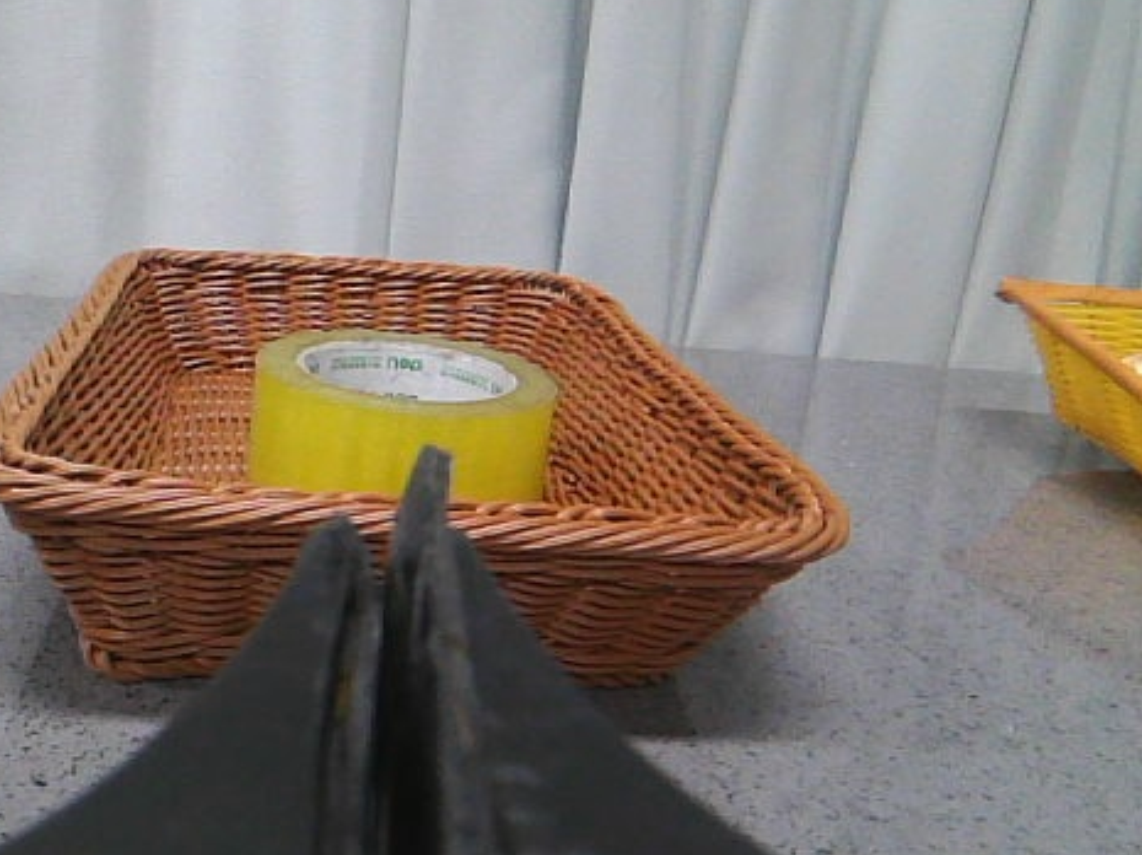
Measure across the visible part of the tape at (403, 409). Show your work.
Actual span ≈ 10.5 cm
Edge pixels: (253, 406), (552, 424)
Span in the image = sqrt((552 - 253)^2 + (424 - 406)^2) = 300 px
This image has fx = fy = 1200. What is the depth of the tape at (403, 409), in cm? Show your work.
Depth = focal length * actual span / span in the image = 1200 * 10.5 / 300 = 42.0 cm
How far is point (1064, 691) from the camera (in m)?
0.39
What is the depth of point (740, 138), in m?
0.79
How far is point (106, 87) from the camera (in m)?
0.75
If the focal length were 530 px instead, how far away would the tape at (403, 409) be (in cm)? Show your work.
Depth = focal length * actual span / span in the image = 530 * 10.5 / 300 = 18.6 cm
